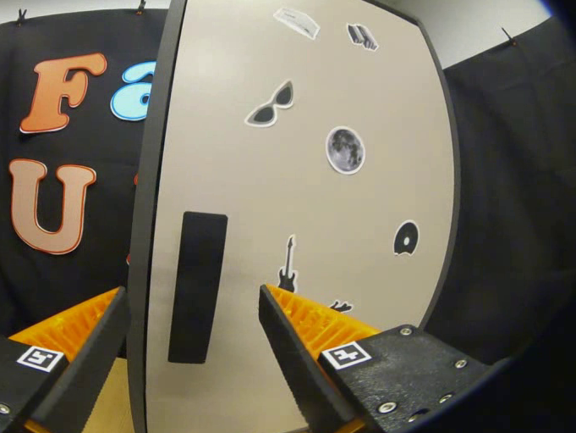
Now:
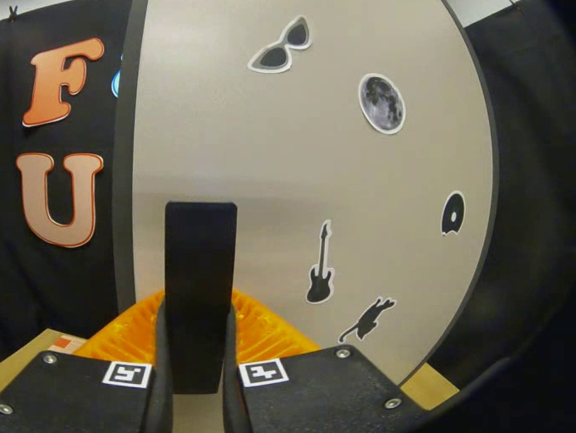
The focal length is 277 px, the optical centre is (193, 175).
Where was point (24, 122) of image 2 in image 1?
[22, 128]
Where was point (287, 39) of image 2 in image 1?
[275, 100]
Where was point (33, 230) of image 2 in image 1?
[18, 234]
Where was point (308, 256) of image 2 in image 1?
[276, 259]
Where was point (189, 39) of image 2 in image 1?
[205, 90]
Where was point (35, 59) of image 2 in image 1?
[38, 67]
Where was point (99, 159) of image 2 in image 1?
[92, 173]
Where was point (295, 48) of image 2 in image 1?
[281, 107]
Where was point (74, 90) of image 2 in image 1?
[73, 102]
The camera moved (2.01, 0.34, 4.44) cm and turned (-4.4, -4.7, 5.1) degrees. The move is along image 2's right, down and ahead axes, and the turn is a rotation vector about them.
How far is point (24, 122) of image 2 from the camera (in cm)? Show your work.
Match in image 1: (22, 128)
Lens distortion: too large to triangulate
Depth by eye ≈ 66.4 cm
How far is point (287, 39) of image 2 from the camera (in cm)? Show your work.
Match in image 1: (275, 100)
Lens distortion: too large to triangulate
Depth by eye ≈ 14.4 cm
